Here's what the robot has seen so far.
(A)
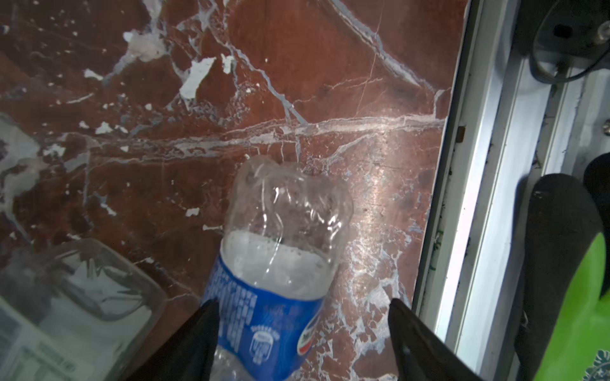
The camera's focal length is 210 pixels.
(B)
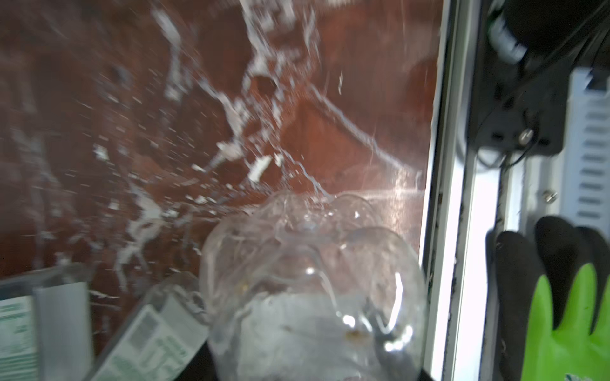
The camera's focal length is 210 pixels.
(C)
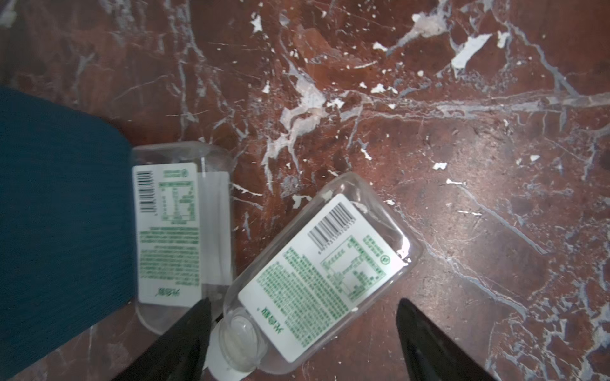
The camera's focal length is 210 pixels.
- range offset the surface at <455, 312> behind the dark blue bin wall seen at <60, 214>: 2 cm
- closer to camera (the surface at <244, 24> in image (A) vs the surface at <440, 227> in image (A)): The surface at <244, 24> in image (A)
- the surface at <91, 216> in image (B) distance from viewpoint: 21 cm
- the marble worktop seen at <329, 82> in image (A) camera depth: 13 cm
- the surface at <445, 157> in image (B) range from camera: 19 cm
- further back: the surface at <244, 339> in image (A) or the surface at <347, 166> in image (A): The surface at <347, 166> in image (A)
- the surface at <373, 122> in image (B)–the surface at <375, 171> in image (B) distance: 4 cm
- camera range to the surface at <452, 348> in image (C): 7 cm
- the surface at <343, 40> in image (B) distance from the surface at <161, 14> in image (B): 18 cm
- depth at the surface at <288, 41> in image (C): 17 cm
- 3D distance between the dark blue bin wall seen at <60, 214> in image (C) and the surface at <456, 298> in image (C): 26 cm
